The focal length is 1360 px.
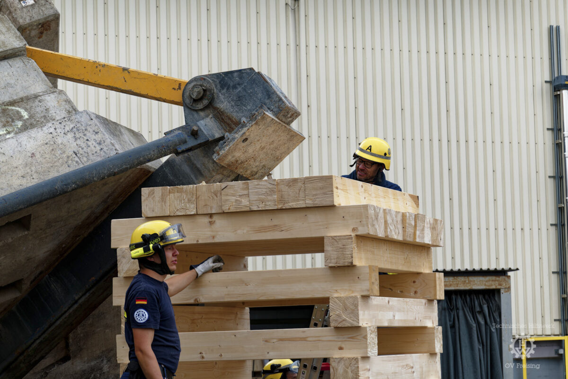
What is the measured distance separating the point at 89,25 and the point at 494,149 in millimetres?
7766

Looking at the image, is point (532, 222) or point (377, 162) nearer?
point (377, 162)

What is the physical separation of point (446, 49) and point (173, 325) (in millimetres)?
17434

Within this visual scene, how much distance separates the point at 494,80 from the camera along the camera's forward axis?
24937 millimetres

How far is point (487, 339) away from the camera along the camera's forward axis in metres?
20.4

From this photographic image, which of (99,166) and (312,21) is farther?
(312,21)

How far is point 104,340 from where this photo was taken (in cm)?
1243

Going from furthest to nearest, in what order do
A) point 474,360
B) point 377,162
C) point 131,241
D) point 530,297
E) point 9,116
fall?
point 530,297 > point 474,360 > point 377,162 > point 9,116 > point 131,241

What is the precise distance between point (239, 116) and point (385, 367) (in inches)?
90.0

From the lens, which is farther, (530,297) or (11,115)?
(530,297)

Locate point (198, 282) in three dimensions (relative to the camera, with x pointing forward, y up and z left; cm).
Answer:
(879, -60, 56)

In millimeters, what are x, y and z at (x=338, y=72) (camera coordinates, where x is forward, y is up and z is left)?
(23437, 2018, -945)

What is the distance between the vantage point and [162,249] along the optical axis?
7.82 metres

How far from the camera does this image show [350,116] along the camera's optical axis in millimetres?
23344

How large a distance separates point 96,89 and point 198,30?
2053 millimetres

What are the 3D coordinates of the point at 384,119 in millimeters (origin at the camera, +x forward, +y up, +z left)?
(23625, 1225, -1753)

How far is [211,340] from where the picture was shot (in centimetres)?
866

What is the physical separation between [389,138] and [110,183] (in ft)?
46.3

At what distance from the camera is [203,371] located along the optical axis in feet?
30.3

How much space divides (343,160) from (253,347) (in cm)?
1488

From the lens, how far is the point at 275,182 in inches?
332

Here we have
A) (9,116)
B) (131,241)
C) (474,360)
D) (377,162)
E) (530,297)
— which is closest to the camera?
(131,241)

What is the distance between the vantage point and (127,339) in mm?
7781
